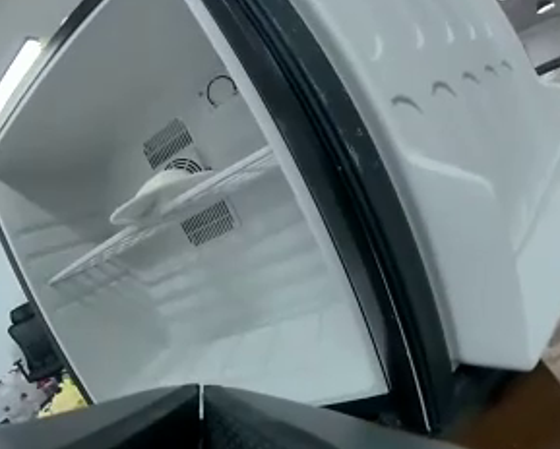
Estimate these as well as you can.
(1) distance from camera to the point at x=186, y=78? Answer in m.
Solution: 0.394 m
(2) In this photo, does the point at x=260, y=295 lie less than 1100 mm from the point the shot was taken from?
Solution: yes
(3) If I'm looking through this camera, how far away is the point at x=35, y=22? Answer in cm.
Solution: 215.4 cm
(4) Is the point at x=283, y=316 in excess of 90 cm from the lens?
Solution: no
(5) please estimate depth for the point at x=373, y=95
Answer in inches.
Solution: 6.4 in
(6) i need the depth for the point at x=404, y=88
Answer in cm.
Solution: 16.2 cm
